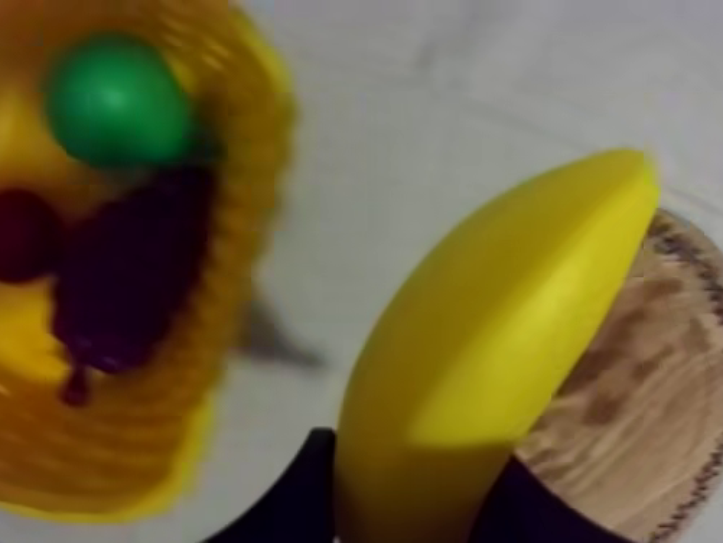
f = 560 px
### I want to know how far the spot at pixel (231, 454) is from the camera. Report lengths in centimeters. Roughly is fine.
33 centimetres or so.

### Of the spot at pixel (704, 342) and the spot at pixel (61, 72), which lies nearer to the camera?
That would be the spot at pixel (61, 72).

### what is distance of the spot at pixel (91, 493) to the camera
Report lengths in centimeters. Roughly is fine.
23 centimetres or so.

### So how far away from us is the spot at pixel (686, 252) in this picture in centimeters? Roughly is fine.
Around 34 centimetres.

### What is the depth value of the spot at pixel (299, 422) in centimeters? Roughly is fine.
33 centimetres.

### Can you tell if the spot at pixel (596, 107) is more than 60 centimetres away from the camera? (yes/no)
No.

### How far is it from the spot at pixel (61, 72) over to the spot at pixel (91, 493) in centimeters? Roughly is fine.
I get 20 centimetres.

